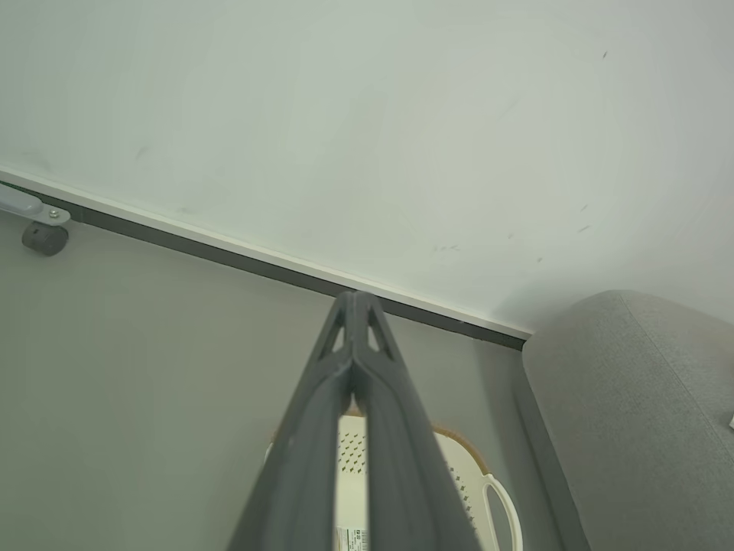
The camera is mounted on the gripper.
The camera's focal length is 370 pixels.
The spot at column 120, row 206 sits 63 cm from the camera.
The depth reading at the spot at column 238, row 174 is 62 cm.
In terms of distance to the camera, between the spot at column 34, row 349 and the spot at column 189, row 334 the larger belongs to the spot at column 189, row 334.
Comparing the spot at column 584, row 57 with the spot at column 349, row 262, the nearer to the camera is the spot at column 584, row 57.
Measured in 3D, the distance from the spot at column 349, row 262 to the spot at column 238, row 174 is 26 cm.
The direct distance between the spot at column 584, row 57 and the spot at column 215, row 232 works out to 65 cm.
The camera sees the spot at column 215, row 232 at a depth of 68 cm.
